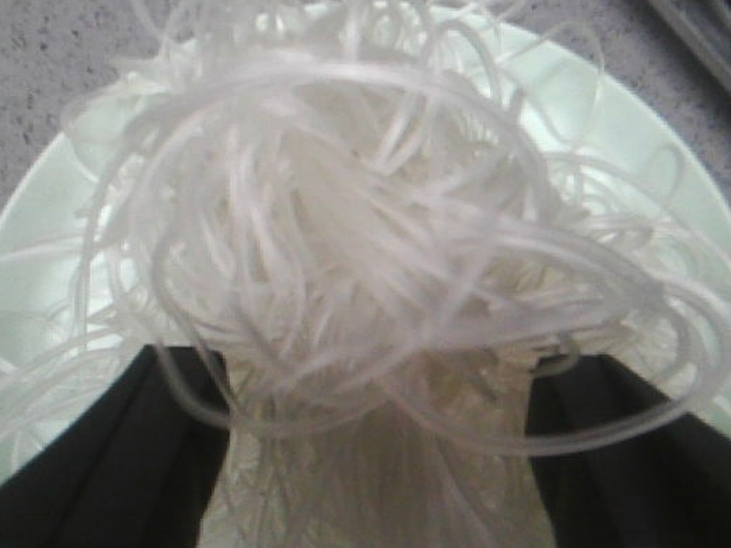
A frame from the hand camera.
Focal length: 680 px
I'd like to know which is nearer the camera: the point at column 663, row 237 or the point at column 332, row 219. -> the point at column 332, row 219
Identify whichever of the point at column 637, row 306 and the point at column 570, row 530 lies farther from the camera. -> the point at column 637, row 306
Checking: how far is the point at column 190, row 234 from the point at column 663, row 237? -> 11.4 cm
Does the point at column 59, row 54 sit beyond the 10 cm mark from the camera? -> yes
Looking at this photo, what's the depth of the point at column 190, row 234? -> 12.2 cm
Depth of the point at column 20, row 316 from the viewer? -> 16.5 cm
